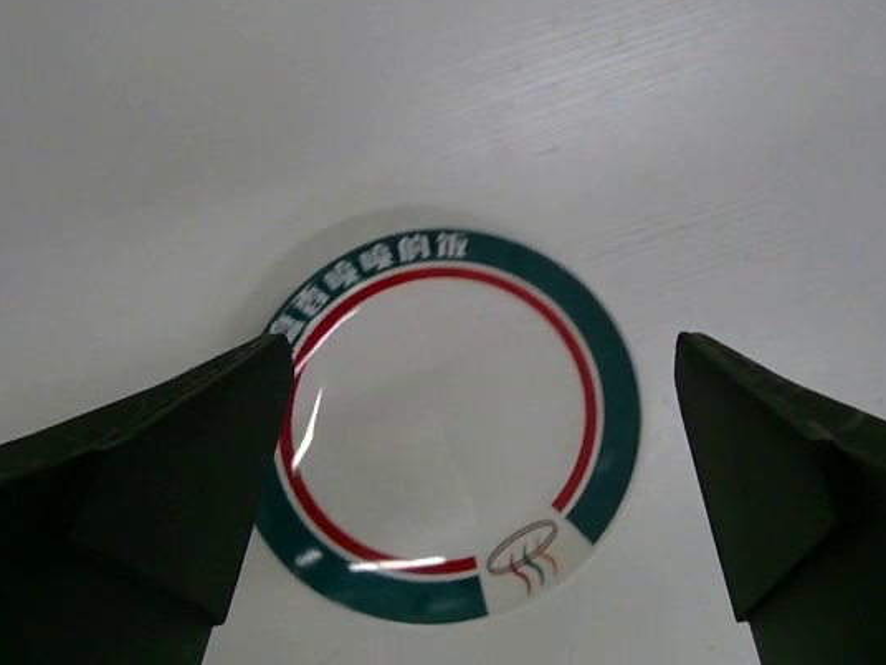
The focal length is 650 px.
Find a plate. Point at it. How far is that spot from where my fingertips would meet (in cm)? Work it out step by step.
Where the fingertips would meet: pixel (478, 348), depth ≈ 14.9 cm
Plate: pixel (457, 454), depth ≈ 32.9 cm
Forward = object depth - fingertip depth = 32.9 - 14.9 = 18.0 cm
Right of the fingertips ≈ -1.8 cm
Down from the fingertips ≈ 7.4 cm
Total distance = √(forward² + right² + down²) = √(18.0² + (-1.8)² + 7.4²) = 19.5 cm
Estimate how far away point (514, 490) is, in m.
0.335
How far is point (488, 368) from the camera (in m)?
0.327
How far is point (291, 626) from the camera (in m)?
0.328
